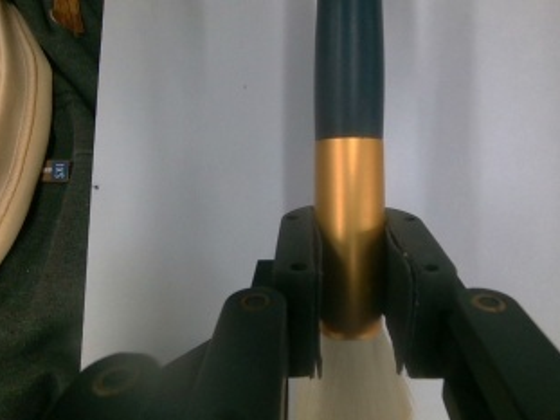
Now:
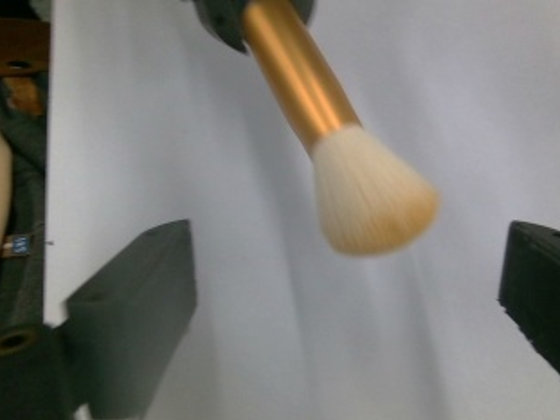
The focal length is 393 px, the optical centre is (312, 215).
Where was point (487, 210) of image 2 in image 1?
[554, 216]
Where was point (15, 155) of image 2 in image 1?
[55, 75]
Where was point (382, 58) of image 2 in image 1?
[471, 28]
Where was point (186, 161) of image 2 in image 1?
[241, 116]
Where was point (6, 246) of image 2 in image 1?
[46, 170]
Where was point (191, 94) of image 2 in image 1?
[253, 41]
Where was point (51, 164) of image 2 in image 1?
[99, 100]
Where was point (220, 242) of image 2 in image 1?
[268, 209]
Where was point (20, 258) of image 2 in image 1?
[59, 185]
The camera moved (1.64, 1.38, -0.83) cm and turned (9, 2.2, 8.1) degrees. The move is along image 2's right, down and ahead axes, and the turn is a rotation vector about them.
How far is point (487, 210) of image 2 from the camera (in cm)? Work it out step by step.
In image 1: (554, 216)
Lens distortion: small
With the camera's turn undone = (554, 216) rotated by (-9, -2.2, -8.1) degrees = (537, 245)
Disparity in x = 537 - 487 = 50 px
Pixels from centre = 537 - 312 = 225 px
Depth = (focal length · move right - pixels from centre · move ahead) / disparity = (393 · 1.64 - 225 · (-0.83)) / 50 = (644.52 - (-186.75)) / 50 = 831.27 / 50 = 16.6 cm
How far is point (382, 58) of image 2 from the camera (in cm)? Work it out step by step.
In image 1: (471, 28)
Lens distortion: small
With the camera's turn undone = (471, 28) rotated by (-9, -2.2, -8.1) degrees = (423, 83)
Disparity in x = 423 - 382 = 41 px
Pixels from centre = 423 - 312 = 111 px
Depth = (focal length · move right - pixels from centre · move ahead) / disparity = (393 · 1.64 - 111 · (-0.83)) / 41 = (644.52 - (-92.13)) / 41 = 736.65 / 41 = 18.0 cm
